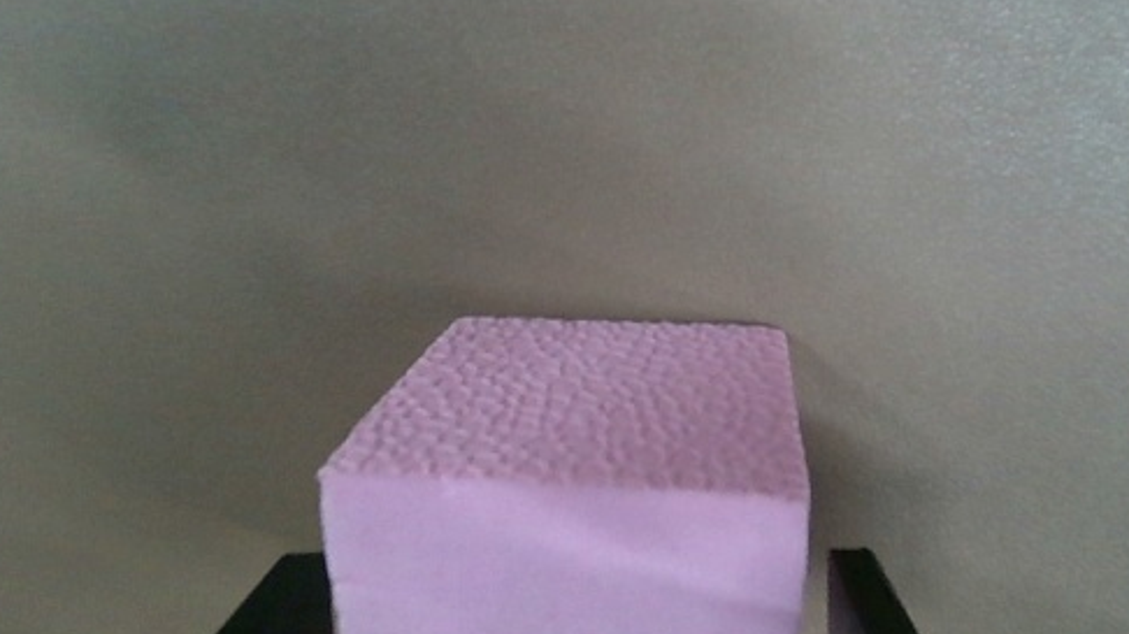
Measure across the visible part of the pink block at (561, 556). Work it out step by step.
Actual size ≈ 5.6 cm
Endpoints: (328, 556), (804, 556)
Apparent size = 804 − 328 = 476 px
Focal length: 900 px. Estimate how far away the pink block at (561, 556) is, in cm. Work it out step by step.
Distance from the camera = focal length × actual size ÷ apparent size = 900 × 5.6 ÷ 476 = 10.6 cm
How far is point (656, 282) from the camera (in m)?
0.159
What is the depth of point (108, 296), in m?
0.172
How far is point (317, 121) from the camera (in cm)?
16.0
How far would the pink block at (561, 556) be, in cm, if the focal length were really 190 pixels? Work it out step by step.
Distance from the camera = focal length × actual size ÷ apparent size = 190 × 5.6 ÷ 476 = 2.2 cm
